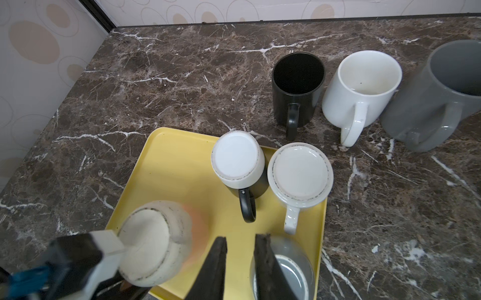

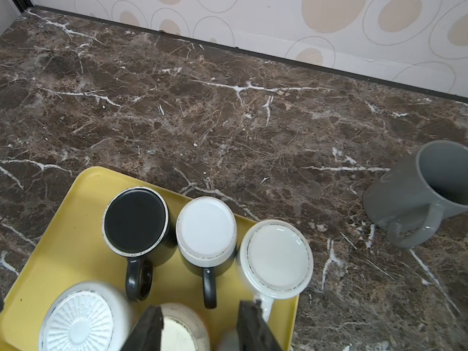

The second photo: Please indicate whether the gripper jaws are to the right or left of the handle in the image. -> right
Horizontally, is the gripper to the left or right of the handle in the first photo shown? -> left
